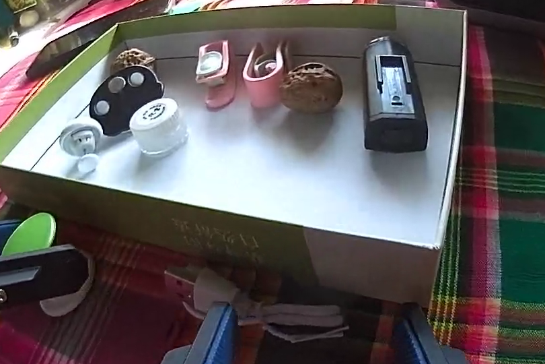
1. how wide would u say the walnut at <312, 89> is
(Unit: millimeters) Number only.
29
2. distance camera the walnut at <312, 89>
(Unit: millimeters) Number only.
181
